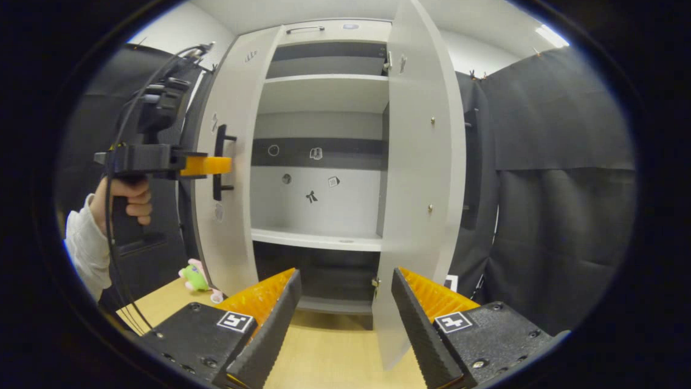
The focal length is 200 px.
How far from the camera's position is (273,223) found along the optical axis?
2.134 ft

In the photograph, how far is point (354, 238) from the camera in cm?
49.6

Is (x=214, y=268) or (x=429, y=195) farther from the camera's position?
(x=214, y=268)

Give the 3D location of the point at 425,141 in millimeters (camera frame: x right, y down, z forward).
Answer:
(79, -59, 174)

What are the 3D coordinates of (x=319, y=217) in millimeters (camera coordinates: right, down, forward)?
(-84, 88, 638)

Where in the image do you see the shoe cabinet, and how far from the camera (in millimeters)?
(319, 155), 611 millimeters

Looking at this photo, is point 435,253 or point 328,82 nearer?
point 435,253

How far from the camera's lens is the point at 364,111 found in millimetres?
563

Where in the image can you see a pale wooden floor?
[331, 362]

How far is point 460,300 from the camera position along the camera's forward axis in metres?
0.081

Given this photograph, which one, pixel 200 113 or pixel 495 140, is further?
pixel 495 140

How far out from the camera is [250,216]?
64.9 cm

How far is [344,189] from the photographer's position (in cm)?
61.8

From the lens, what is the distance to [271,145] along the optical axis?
617 mm

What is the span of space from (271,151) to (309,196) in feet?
0.718

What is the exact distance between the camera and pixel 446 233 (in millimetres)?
127

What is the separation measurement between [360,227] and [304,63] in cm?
61.3

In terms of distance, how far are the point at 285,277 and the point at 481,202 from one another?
98.3cm

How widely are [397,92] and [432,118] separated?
18.0 cm
